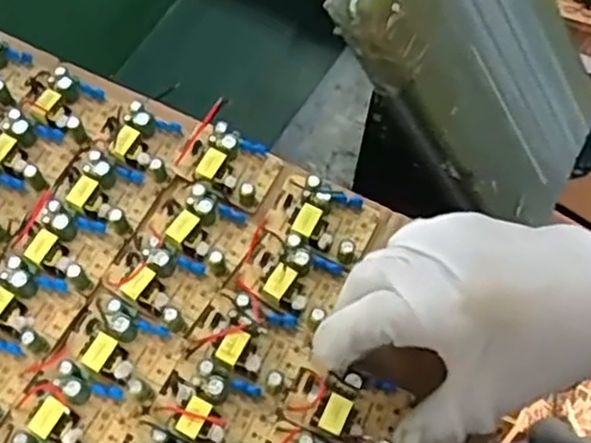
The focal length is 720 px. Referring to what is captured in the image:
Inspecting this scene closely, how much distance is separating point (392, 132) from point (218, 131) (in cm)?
15.6

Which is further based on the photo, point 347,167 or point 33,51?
point 347,167

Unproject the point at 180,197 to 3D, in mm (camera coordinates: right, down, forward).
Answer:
(-60, -13, 369)

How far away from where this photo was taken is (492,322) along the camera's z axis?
28.4cm

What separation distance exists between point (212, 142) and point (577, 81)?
363mm

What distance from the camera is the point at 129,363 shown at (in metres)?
0.328

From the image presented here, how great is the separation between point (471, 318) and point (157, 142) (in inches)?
7.54

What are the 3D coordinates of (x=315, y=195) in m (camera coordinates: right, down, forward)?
(0.010, -0.013, 0.359)

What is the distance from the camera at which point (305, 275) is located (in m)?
0.350

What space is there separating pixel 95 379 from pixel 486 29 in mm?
352

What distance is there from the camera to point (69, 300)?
1.120ft

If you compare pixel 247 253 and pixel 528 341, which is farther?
pixel 247 253

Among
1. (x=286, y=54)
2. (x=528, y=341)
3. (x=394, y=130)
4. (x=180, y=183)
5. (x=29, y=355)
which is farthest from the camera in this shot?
(x=286, y=54)

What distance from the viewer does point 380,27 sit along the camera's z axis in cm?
42.5

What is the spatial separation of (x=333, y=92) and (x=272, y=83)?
0.120 meters

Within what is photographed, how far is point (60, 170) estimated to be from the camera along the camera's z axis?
37.6 centimetres

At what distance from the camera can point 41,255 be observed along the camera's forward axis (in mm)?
342

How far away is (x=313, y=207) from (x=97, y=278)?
4.45 inches

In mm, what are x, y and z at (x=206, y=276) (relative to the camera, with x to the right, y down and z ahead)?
(-44, 27, 349)

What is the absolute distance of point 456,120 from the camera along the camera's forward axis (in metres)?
0.479

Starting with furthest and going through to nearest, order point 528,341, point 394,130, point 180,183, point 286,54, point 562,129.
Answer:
point 286,54 → point 562,129 → point 394,130 → point 180,183 → point 528,341

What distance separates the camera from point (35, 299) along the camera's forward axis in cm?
34.1

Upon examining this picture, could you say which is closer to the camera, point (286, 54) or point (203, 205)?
point (203, 205)
